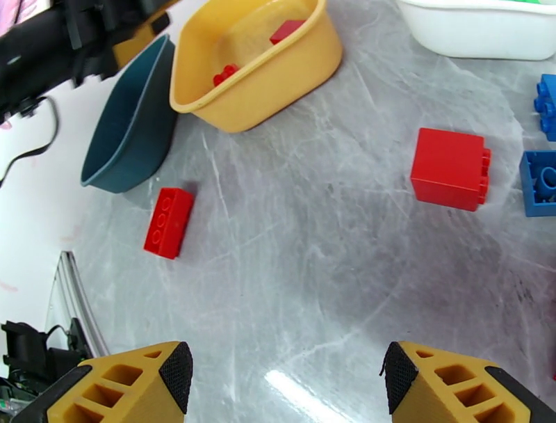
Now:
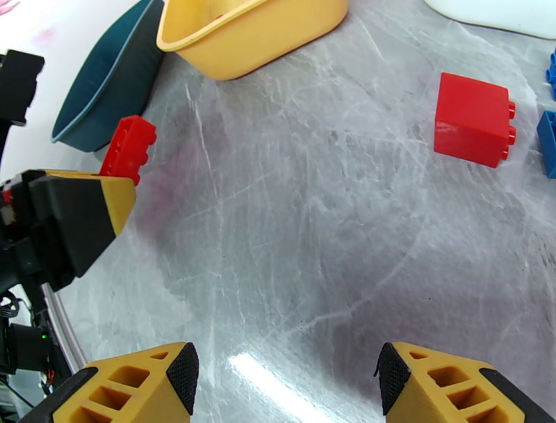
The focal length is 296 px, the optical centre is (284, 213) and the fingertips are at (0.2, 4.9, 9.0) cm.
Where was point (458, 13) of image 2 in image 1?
[447, 50]
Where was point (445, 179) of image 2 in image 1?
[426, 226]
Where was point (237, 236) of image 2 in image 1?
[251, 277]
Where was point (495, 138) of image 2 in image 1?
[466, 190]
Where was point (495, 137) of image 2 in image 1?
[466, 190]
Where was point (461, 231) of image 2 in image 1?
[439, 273]
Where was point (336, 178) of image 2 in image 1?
[332, 228]
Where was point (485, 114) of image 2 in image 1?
[457, 167]
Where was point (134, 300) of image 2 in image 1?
[167, 330]
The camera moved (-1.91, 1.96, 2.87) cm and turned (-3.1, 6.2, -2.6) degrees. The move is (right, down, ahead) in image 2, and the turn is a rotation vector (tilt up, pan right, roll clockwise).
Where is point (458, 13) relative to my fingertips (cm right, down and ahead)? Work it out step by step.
Match in image 1: (447, 50)
Lens distortion: too large to triangulate
Depth by eye ≈ 14.1 cm
Right of the camera ≈ 12.6 cm
Down from the camera ≈ -14.4 cm
Offset = (right, down, depth) − fingertips = (12.6, -14.4, 14.1) − (0.2, 4.9, 9.0) = (12.4, -19.3, 5.1) cm
Is that point where the fingertips would close? no
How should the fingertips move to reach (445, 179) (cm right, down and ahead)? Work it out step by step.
Match in image 1: (426, 226)
Lens distortion: too large to triangulate
Depth by eye ≈ 13.5 cm
Right of the camera ≈ 8.4 cm
Down from the camera ≈ -1.7 cm
Offset = (right, down, depth) − fingertips = (8.4, -1.7, 13.5) − (0.2, 4.9, 9.0) = (8.2, -6.6, 4.5) cm
Is that point where the fingertips would close? no
